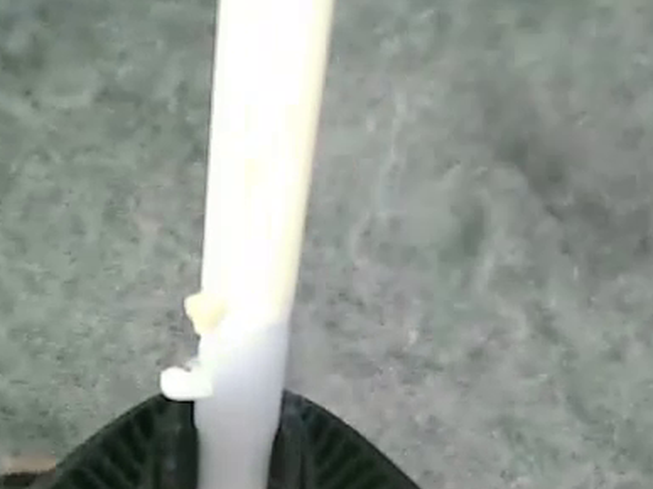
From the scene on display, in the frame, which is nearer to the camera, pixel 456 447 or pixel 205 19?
pixel 205 19

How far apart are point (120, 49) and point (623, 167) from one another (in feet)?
0.41

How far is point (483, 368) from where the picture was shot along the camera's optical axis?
22.5 cm

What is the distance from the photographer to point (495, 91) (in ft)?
0.62

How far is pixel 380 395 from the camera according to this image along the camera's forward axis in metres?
0.23

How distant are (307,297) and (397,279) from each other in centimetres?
2.5

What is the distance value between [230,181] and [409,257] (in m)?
0.11

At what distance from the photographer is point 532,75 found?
0.614ft

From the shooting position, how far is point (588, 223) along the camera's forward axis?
0.676 ft

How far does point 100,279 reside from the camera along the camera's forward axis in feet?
0.67

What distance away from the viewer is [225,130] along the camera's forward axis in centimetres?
10.2

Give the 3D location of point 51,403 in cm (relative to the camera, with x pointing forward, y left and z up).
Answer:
(22.4, 8.3, -4.8)

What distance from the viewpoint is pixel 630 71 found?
0.19 meters

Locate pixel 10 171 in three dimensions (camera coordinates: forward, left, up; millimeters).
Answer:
(191, 80, 19)

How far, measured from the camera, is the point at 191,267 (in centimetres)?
20.5

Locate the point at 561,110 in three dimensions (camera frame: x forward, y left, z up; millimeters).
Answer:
(192, -56, 32)

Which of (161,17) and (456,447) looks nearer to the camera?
(161,17)

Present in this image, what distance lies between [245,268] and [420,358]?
0.12 metres

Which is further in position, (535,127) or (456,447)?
(456,447)

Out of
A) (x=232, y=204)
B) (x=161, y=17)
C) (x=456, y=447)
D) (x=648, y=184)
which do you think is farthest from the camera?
(x=456, y=447)

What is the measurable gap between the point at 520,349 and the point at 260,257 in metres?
0.14

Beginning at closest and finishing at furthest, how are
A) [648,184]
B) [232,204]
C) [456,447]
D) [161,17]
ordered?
[232,204]
[161,17]
[648,184]
[456,447]
